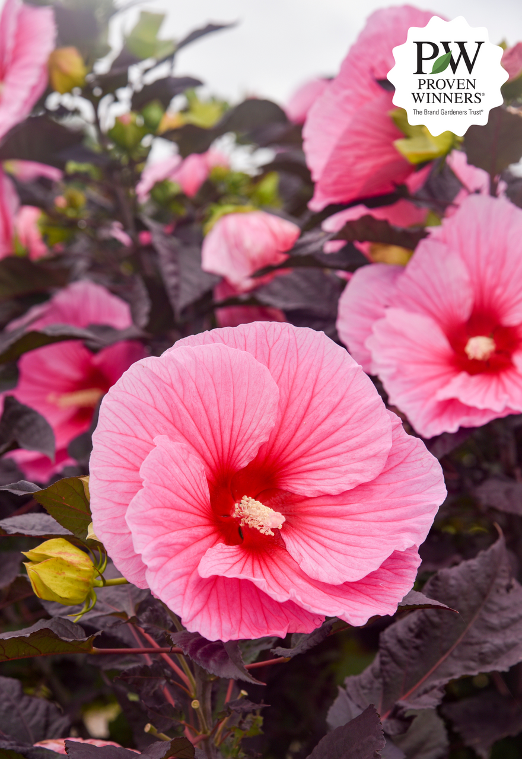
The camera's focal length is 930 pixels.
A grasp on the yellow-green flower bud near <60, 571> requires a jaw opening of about 3.4 cm.
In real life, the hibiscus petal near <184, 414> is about 11.8 cm long.
